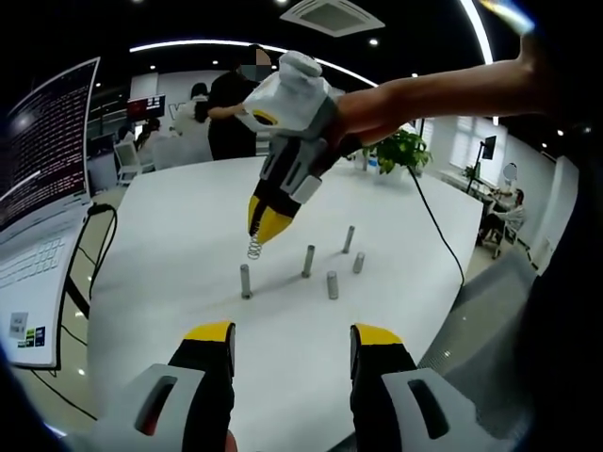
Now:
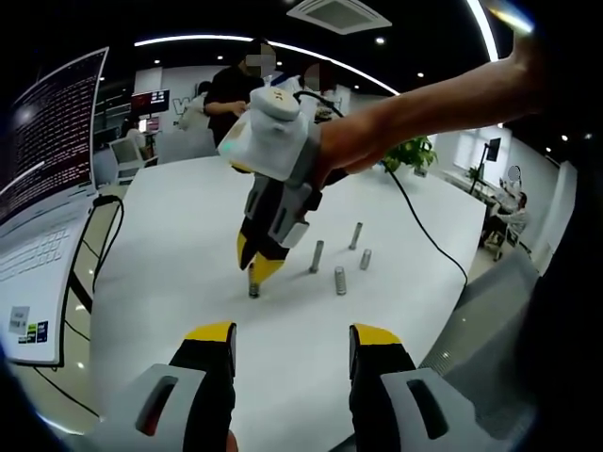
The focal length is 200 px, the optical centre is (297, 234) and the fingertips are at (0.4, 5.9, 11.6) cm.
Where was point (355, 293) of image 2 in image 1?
[349, 296]
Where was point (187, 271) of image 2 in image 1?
[184, 276]
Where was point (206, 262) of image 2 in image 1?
[203, 267]
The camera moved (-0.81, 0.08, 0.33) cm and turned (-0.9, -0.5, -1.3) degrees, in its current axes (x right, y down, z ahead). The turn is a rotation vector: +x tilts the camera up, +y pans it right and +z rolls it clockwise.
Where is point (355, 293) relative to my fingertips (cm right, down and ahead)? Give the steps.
Same point in image 1: (349, 296)
Lens distortion: small
Corrected for the turn = (349, 296) rotated by (0.9, 0.5, 1.3) degrees = (349, 294)
Shift in x = 349 - 355 = -6 px, too small to triangulate
Depth by eye ~ 29.6 cm
Right of the camera ~ 9.1 cm
Down from the camera ~ 9.2 cm
Offset = (right, down, depth) - fingertips = (9.1, 9.2, 29.6) - (0.4, 5.9, 11.6) = (8.7, 3.3, 18.0) cm
Would the fingertips close on that exact spot? no
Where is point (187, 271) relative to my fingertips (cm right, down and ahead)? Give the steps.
Same point in image 1: (184, 276)
Lens distortion: too large to triangulate
Depth by eye ~ 28.9 cm
Right of the camera ~ -17.9 cm
Down from the camera ~ 6.0 cm
Offset = (right, down, depth) - fingertips = (-17.9, 6.0, 28.9) - (0.4, 5.9, 11.6) = (-18.3, 0.1, 17.3) cm
Would the fingertips close on that exact spot? no
